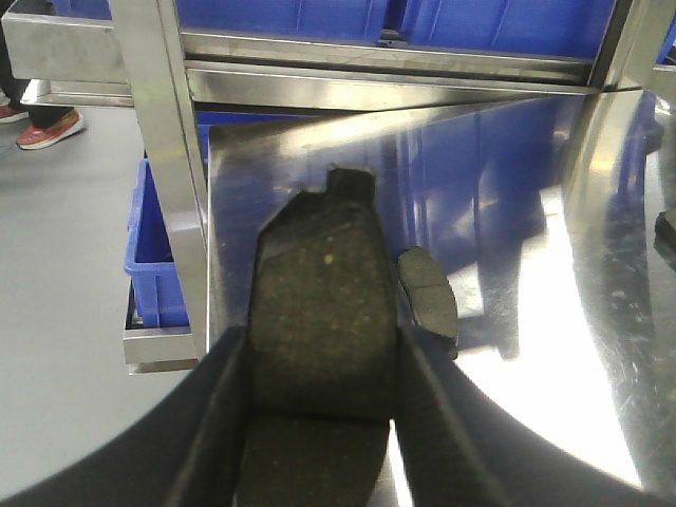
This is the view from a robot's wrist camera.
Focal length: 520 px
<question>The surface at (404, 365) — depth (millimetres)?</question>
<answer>107 millimetres</answer>
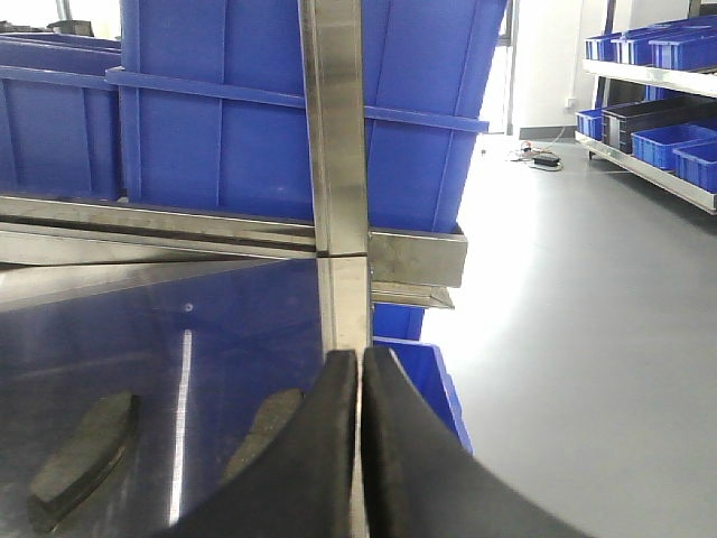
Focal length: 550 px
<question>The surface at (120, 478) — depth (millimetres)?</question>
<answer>334 millimetres</answer>
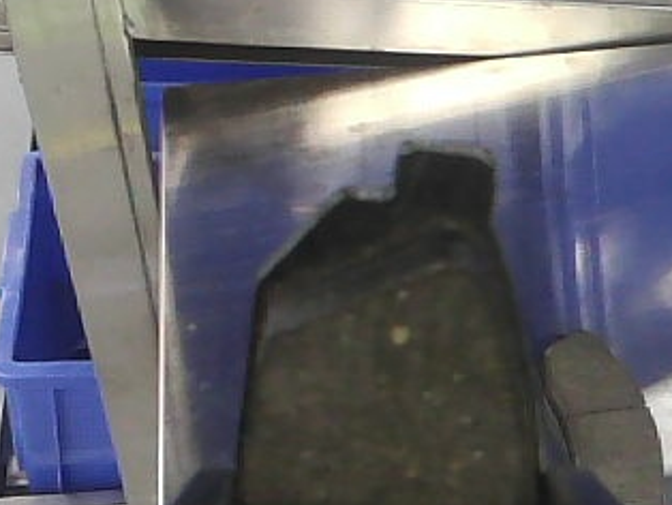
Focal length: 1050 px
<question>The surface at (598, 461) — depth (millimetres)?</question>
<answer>388 millimetres</answer>
